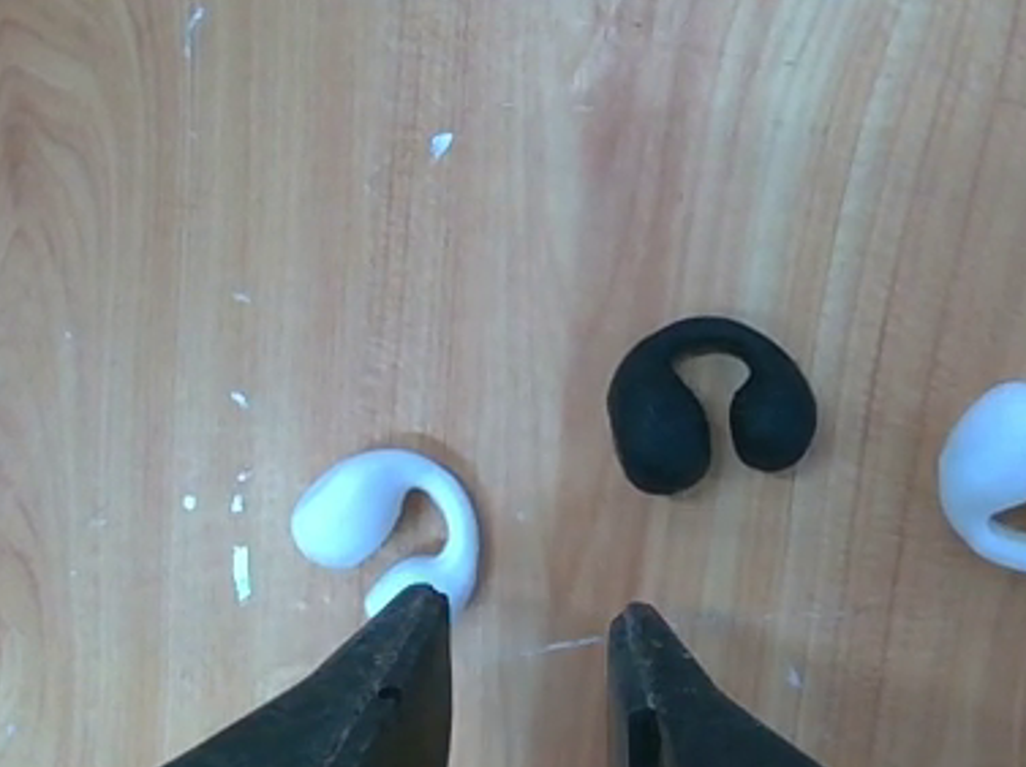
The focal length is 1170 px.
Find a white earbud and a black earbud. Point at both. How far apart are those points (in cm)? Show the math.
White earbud: at (1002, 461), depth: about 14.4 cm
Black earbud: at (657, 420), depth: about 15.0 cm
Gap in the image plane: about 4.2 cm
Depth gap = 15.0 - 14.4 = 0.6 cm
Straight-line distance = sqrt(gap in the image plane^2 + depth gap^2) = sqrt(4.2^2 + 0.6^2) = 4.2 cm
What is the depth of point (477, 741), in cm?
17.5
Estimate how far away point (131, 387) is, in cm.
17.5
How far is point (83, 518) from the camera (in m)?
0.180
